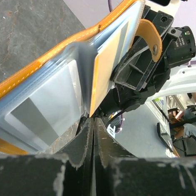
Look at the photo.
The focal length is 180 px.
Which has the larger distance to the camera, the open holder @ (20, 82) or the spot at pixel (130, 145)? the spot at pixel (130, 145)
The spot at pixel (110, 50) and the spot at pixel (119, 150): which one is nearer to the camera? the spot at pixel (119, 150)
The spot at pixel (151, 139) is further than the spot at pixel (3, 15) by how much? 369 mm
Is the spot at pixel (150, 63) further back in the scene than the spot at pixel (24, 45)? no
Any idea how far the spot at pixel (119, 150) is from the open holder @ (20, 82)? 60 mm
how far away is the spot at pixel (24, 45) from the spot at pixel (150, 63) 282 mm
